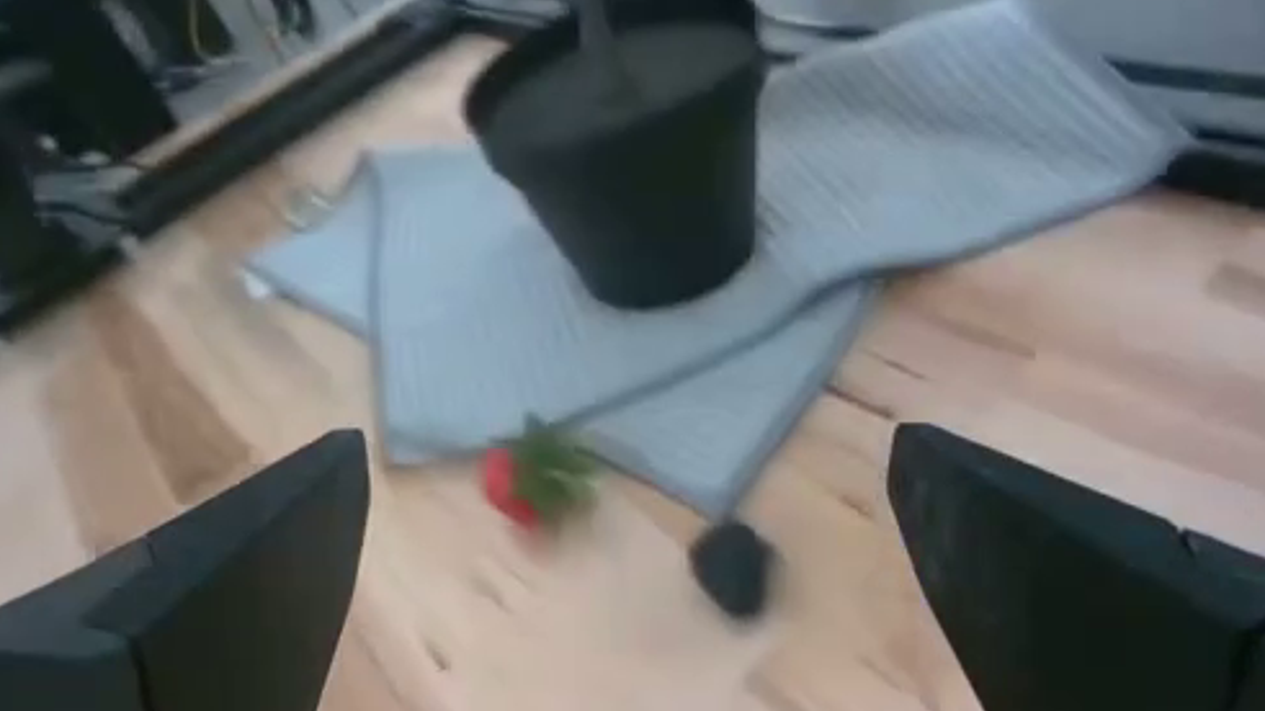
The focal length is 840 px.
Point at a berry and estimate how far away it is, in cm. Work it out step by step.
Position in the image: (732, 565)
Endpoints: (702, 534), (767, 600)
Size in the image = √((767 - 702)² + (600 - 534)²) = 93 px
True size ≈ 2.6 cm
Distance = focal length × true size / size in the image = 840 × 2.6 / 93 = 23.5 cm
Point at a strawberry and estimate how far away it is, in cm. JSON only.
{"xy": [526, 477], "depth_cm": 28.0}
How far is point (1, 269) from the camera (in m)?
0.55
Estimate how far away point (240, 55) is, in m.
3.52
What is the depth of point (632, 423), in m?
0.31
